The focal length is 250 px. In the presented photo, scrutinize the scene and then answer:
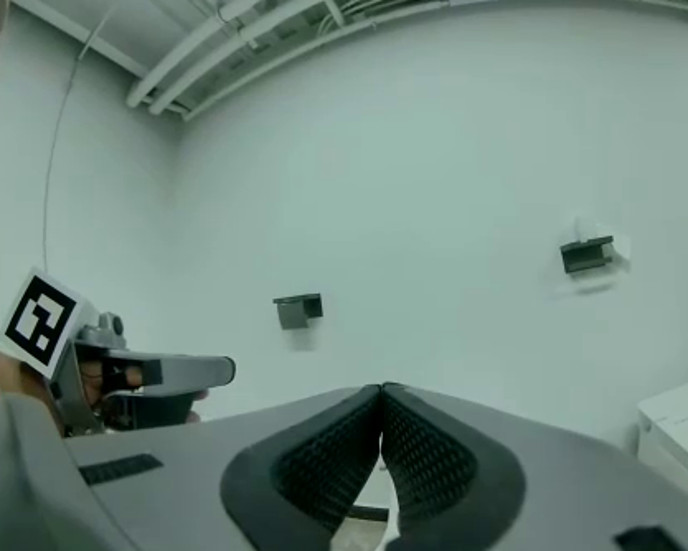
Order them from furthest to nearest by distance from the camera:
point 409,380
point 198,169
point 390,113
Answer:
point 198,169 → point 390,113 → point 409,380

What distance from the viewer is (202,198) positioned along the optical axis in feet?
4.941

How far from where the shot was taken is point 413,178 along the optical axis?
37.01 inches

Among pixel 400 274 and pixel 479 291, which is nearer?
pixel 479 291

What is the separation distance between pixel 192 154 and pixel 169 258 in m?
0.775

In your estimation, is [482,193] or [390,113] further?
[390,113]

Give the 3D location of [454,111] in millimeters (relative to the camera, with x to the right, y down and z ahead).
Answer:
(462, -714, 875)

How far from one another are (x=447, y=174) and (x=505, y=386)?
849 millimetres

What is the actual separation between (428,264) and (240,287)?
3.119ft

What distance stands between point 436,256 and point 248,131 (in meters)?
1.354

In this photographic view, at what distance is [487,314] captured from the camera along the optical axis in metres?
0.799

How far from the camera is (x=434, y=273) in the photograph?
34.95 inches

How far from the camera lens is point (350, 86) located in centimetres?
110.4

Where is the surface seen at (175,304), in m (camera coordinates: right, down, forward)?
(-1.124, 0.203, 1.548)

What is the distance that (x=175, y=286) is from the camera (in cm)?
156.1

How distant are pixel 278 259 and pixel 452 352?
87.0cm

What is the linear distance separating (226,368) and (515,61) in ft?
4.918

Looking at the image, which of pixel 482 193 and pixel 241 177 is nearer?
pixel 482 193

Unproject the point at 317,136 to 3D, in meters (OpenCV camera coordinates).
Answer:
(-0.150, -0.700, 1.157)

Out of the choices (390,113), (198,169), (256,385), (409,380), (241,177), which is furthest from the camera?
(198,169)

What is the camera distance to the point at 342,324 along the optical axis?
1.034m

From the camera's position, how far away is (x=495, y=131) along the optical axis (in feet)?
2.628

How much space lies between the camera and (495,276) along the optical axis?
31.20 inches
